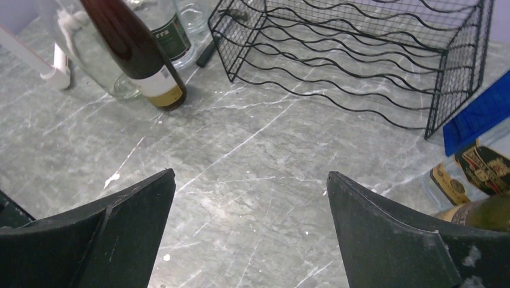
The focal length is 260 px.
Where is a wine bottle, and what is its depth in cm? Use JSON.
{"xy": [137, 52], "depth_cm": 38.1}
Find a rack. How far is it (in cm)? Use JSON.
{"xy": [385, 56], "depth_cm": 50.2}
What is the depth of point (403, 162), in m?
0.42
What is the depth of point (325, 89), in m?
0.49
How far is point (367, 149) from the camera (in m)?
0.43
